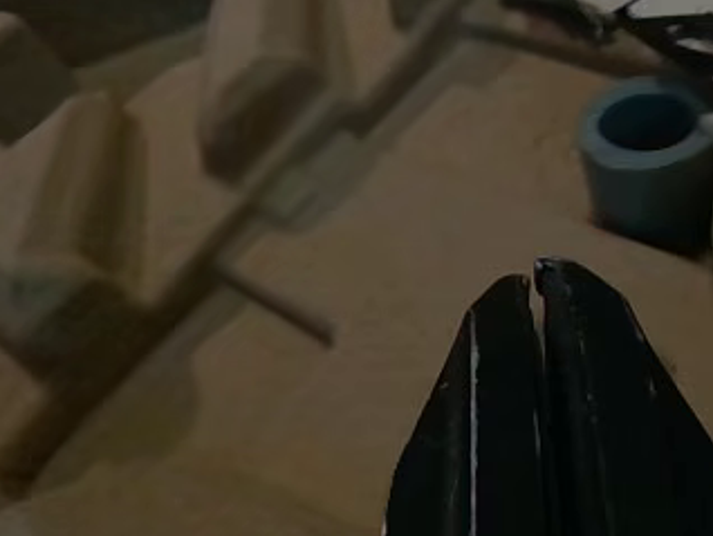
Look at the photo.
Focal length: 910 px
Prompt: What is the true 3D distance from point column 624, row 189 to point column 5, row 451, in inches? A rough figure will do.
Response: 5 in.

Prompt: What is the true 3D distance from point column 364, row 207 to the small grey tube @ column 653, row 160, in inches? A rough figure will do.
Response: 3 in.

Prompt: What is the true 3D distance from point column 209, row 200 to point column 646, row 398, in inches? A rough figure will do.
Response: 6 in.

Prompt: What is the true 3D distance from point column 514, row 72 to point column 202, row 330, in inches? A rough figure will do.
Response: 4 in.

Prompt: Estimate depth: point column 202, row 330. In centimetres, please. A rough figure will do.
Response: 21 cm.

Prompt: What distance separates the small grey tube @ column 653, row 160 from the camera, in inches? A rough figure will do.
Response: 6 in.

